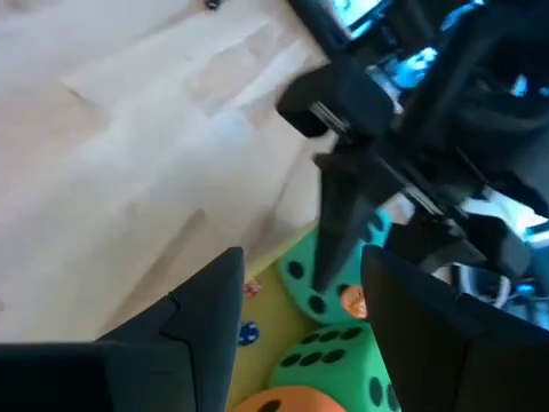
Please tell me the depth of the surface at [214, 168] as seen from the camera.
Roughly 12.8 inches from the viewpoint.

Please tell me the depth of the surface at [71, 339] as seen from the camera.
Roughly 7.8 inches from the viewpoint.

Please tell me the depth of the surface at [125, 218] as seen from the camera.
Roughly 9.8 inches from the viewpoint.

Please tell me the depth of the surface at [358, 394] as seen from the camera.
Roughly 8.8 inches from the viewpoint.

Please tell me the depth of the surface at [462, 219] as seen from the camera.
Roughly 9.1 inches from the viewpoint.

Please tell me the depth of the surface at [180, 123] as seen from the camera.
Roughly 12.4 inches from the viewpoint.

